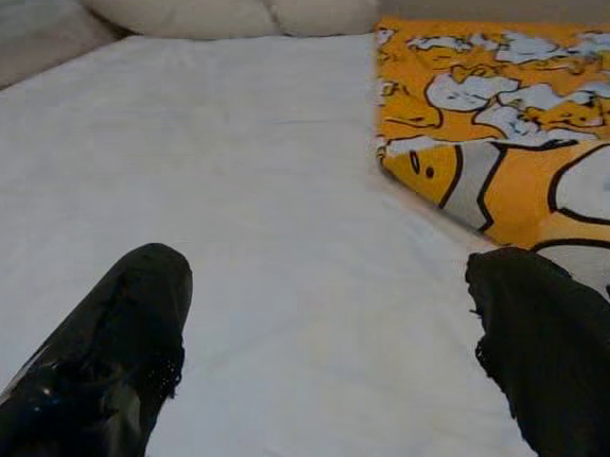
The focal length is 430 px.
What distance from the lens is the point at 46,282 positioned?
376 millimetres

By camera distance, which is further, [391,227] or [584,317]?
[391,227]

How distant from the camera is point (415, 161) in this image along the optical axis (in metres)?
0.448

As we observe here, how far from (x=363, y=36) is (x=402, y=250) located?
764 millimetres

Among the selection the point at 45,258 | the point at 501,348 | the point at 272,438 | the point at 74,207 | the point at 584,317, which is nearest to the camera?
the point at 584,317

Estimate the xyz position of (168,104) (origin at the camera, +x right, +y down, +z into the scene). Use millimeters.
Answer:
(-229, -207, 712)

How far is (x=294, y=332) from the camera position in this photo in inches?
12.86

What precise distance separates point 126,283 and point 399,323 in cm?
27.9

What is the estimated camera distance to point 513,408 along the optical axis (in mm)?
86

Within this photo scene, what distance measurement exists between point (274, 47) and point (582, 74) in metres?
0.607

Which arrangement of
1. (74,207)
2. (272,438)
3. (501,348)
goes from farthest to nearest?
(74,207), (272,438), (501,348)

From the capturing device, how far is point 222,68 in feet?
2.806

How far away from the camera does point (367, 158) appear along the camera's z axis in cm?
53.7

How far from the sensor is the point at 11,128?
0.650 metres

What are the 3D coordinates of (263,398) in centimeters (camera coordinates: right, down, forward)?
(-2.8, 11.2, 28.6)

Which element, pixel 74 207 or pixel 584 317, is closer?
pixel 584 317

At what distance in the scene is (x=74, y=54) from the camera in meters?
0.999

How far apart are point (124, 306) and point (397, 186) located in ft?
1.424

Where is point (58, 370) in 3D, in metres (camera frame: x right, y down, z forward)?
(-0.034, 0.020, 0.059)

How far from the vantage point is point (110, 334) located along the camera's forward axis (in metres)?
0.067

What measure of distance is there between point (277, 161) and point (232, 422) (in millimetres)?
337

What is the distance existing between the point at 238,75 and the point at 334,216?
496 millimetres

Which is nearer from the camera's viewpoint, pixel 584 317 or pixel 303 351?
pixel 584 317
